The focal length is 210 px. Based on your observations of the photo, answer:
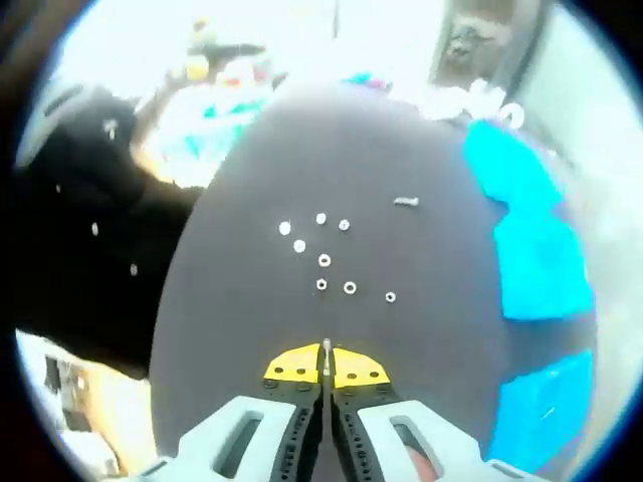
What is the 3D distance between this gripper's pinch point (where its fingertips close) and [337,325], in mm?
29

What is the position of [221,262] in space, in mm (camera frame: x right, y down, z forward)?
(-102, 14, 177)

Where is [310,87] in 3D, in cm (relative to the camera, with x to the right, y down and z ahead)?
(-4.4, -32.7, 34.4)

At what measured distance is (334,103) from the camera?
30.5 cm

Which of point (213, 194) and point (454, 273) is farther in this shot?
point (213, 194)

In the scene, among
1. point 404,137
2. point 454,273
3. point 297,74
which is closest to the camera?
point 454,273

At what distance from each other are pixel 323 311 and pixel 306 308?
0.50 inches

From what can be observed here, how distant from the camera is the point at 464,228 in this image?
19.8 cm

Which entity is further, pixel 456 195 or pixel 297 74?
pixel 297 74

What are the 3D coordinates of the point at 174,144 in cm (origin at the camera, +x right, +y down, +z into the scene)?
(-119.1, -78.2, 113.4)

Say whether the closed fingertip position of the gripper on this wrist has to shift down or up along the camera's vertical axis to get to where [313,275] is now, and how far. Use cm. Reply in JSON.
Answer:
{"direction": "up", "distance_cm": 3.2}

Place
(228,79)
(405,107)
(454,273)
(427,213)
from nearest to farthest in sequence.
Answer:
(454,273) → (427,213) → (405,107) → (228,79)

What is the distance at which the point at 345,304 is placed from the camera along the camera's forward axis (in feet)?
0.54

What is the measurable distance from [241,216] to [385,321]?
166 millimetres

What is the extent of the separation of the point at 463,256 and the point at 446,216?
0.05 meters

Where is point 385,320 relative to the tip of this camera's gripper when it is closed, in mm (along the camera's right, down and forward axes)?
(30, 2, 29)

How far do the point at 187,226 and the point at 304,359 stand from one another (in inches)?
7.77

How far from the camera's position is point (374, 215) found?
0.20 meters

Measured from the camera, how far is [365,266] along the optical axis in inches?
6.99

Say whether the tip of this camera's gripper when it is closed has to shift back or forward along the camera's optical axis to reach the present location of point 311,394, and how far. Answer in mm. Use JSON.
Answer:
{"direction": "back", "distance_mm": 64}

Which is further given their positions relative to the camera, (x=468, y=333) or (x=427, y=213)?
(x=427, y=213)

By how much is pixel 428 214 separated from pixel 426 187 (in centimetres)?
4.0

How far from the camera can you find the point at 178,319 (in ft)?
0.49

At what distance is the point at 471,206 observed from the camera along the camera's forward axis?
0.698ft

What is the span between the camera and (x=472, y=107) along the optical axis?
0.34 metres

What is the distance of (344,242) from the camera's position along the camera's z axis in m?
0.19

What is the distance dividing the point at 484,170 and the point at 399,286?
207 mm
